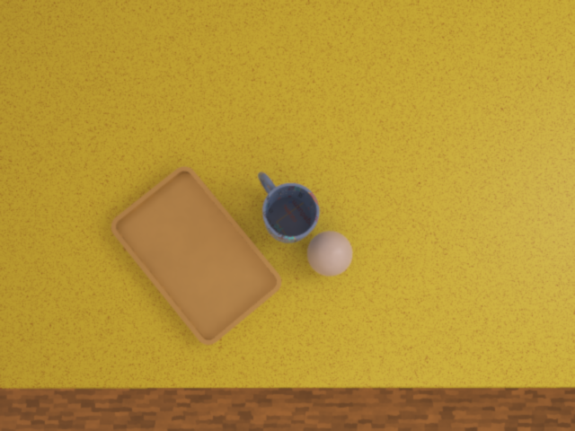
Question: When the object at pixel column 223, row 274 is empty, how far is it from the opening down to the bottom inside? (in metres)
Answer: About 0.02 m.

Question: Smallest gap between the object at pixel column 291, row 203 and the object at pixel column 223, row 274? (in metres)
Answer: About 0.03 m.

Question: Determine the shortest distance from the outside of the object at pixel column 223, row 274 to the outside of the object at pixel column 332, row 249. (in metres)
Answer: About 0.05 m.

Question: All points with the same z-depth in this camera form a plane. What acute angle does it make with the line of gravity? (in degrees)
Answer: About 83 degrees.

